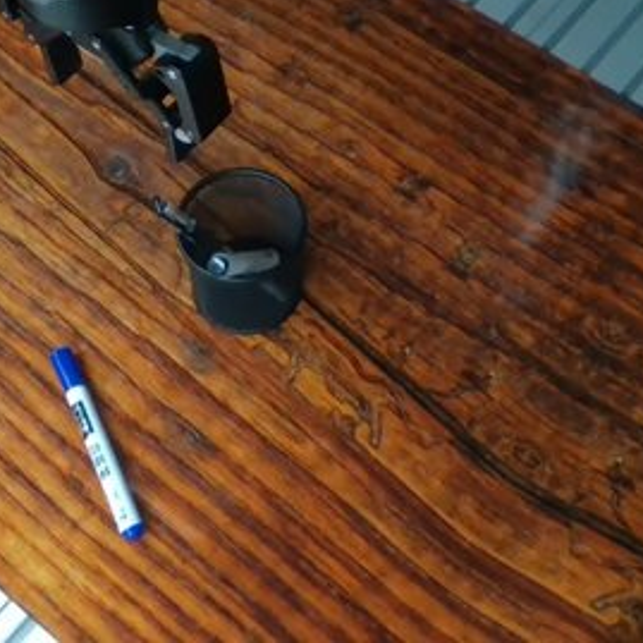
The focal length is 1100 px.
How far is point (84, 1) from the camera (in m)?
0.510
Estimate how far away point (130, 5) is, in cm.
52.6
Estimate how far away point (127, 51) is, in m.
0.555
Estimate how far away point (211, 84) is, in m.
0.560
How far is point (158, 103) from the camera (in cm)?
57.7
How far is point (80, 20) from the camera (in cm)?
52.0
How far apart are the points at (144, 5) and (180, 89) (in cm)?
4.4
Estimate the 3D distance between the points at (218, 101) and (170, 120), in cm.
2.9
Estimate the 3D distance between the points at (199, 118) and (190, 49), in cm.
4.2
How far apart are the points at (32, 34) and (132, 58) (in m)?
0.090
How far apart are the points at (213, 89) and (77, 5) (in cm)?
8.4
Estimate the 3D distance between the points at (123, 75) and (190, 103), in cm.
4.1
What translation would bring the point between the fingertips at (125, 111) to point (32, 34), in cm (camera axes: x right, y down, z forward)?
-4.7, -4.0, -2.9
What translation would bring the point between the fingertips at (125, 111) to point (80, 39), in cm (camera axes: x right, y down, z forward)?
-1.2, -3.2, -6.2
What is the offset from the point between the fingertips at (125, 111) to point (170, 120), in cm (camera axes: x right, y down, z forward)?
3.6, 1.1, -6.3
